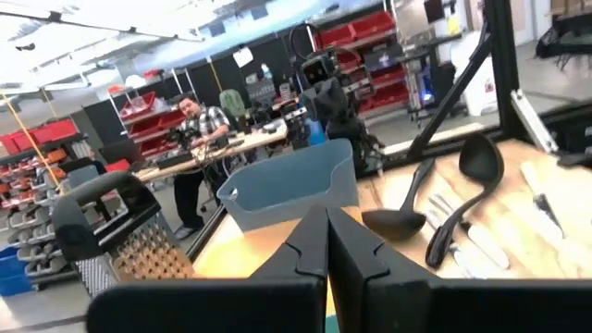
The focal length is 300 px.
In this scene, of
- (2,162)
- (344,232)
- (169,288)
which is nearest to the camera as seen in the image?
(169,288)

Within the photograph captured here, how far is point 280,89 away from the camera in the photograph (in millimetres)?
3778

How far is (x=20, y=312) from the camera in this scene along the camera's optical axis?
8.215ft

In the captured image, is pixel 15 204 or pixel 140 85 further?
pixel 140 85

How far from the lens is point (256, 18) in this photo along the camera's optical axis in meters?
4.120

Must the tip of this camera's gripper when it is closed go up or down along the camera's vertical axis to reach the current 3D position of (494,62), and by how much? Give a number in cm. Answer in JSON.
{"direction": "up", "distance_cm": 25.2}

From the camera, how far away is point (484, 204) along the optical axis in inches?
19.22

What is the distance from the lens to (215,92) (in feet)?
13.490

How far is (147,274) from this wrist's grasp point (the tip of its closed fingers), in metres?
0.351

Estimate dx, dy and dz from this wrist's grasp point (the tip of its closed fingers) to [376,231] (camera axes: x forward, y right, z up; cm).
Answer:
(34.9, 10.9, -7.7)

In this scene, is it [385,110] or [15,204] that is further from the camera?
[385,110]

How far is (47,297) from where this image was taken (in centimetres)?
259.2

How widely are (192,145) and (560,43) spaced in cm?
235.7

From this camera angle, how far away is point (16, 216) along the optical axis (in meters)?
2.678

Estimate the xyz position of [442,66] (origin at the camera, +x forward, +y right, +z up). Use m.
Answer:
(3.526, 1.708, 1.223)

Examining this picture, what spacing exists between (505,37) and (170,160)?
2.255m

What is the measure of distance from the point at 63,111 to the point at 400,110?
4.930 metres

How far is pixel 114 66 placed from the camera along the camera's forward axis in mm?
4464

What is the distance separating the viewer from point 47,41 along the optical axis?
4026 mm

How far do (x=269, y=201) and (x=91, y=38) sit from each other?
189.99 inches

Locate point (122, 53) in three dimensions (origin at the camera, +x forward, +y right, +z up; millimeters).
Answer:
(4418, -2619, 1728)

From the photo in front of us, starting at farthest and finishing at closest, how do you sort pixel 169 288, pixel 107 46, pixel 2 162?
1. pixel 107 46
2. pixel 2 162
3. pixel 169 288

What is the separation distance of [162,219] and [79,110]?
5.262 m

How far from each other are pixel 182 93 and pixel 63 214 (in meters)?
4.443

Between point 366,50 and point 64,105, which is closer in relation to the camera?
point 366,50

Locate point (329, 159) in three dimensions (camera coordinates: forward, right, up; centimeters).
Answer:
(68.0, 7.1, 2.2)

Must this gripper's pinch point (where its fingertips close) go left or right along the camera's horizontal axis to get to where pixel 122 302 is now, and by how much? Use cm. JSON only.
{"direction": "left", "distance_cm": 3.1}
